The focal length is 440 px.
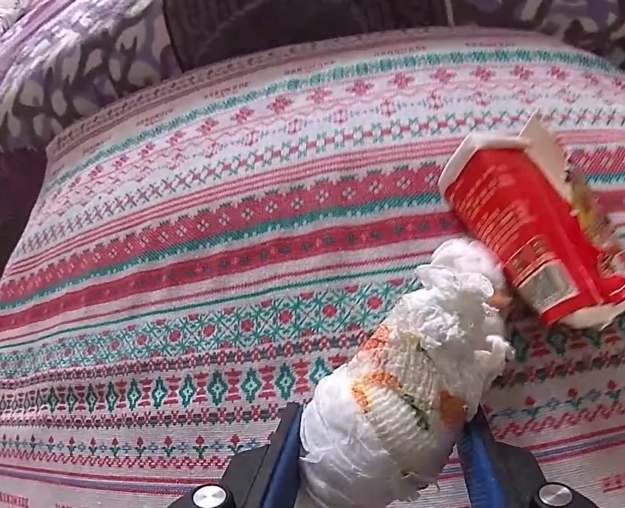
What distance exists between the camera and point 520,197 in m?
0.157

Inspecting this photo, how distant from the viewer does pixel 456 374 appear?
0.095m

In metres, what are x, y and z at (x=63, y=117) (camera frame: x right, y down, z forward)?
(-0.292, -0.163, 0.428)

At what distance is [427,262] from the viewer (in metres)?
0.199

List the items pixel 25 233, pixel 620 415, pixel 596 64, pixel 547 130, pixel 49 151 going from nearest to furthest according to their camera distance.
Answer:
pixel 620 415, pixel 547 130, pixel 596 64, pixel 25 233, pixel 49 151

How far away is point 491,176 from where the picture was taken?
16.7cm

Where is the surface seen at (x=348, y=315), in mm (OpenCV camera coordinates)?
(16, 28, 198)

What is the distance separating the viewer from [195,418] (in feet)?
0.631

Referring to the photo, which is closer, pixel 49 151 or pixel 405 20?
pixel 405 20

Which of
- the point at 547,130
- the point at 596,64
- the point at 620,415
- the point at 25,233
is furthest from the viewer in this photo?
the point at 25,233

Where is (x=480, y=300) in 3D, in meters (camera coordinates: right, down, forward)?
(0.041, 0.011, 0.101)

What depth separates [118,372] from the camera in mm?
217

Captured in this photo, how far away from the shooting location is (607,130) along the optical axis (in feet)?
0.688

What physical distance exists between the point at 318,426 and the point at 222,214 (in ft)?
0.559

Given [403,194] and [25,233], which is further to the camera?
[25,233]

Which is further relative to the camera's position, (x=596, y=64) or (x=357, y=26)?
(x=357, y=26)

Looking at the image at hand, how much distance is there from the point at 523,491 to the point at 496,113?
0.735 feet

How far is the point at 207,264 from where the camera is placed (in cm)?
23.8

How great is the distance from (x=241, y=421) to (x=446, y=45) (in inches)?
11.60

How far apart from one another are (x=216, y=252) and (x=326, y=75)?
15.5cm

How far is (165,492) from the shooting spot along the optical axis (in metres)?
0.178

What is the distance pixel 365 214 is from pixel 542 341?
10.7 cm

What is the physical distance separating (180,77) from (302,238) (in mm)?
248
